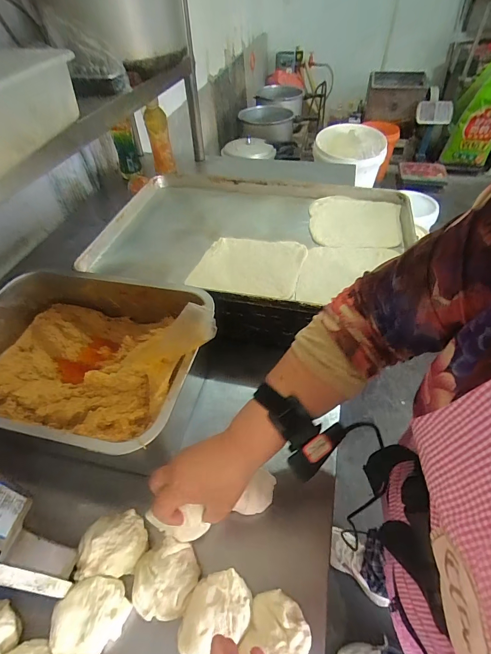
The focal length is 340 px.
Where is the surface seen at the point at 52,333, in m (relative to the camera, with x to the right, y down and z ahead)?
(-0.314, 0.011, 0.552)

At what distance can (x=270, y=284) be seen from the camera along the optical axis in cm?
59.0

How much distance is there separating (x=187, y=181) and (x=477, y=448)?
2.647 feet

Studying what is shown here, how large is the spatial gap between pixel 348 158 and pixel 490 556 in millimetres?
1524

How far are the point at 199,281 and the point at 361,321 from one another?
31.7cm

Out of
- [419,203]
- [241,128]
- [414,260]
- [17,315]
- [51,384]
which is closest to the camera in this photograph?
[414,260]

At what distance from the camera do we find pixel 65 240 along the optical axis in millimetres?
885

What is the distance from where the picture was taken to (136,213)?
2.453 feet

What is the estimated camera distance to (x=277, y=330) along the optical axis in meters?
0.588

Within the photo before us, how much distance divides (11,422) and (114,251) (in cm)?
39.2

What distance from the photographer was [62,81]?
1.680 ft

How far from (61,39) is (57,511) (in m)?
0.837

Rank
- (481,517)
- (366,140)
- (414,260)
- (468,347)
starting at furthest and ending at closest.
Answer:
(366,140), (414,260), (468,347), (481,517)

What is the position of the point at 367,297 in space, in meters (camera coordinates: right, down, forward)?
(0.116, -0.028, 0.323)

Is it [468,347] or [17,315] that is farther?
[17,315]

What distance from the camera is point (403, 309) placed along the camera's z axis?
0.965ft

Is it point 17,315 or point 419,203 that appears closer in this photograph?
point 17,315

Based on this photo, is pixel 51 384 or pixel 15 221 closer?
pixel 51 384

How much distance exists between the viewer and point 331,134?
61.77 inches

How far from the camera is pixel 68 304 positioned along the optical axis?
0.586 m

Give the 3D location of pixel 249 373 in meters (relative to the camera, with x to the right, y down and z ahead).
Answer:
(0.009, 0.095, 0.692)

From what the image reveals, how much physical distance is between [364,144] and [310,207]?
2.928ft

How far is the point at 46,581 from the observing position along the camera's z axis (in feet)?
1.140
